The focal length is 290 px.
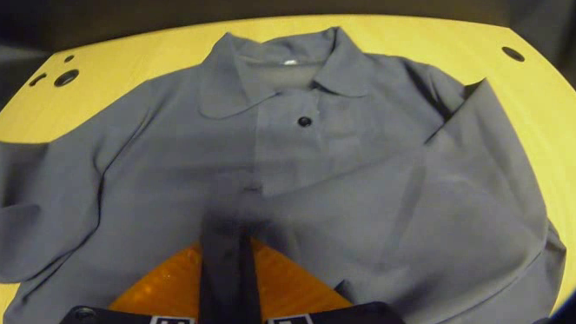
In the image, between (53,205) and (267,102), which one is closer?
(53,205)

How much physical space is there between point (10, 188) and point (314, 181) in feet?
0.941

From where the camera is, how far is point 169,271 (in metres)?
0.108

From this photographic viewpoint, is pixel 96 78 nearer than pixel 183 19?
Yes

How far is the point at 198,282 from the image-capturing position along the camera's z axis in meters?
0.103

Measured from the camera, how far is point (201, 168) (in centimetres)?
24.8

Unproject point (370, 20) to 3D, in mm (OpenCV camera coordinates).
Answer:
(171, -284, 444)

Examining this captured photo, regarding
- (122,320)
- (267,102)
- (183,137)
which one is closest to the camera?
(122,320)

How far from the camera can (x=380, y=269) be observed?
0.561ft

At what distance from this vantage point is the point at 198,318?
0.077m

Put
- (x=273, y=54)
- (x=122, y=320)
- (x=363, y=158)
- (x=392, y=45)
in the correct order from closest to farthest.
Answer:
1. (x=122, y=320)
2. (x=363, y=158)
3. (x=273, y=54)
4. (x=392, y=45)

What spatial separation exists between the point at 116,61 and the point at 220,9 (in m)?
0.211

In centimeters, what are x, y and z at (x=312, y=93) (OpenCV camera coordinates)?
(3.0, -8.8, 31.2)

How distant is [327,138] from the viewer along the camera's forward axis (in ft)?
0.889

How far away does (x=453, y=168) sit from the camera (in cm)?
21.1

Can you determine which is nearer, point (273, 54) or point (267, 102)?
point (267, 102)

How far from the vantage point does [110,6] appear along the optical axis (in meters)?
0.329

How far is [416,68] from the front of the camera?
321 millimetres

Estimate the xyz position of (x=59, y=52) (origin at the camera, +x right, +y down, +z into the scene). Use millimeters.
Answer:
(-515, -277, 433)

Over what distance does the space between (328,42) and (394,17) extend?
21.9 centimetres

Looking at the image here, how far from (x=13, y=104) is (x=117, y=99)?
29.9 centimetres

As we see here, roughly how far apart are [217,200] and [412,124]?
0.211 metres

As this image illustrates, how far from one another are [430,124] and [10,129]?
23.56 inches
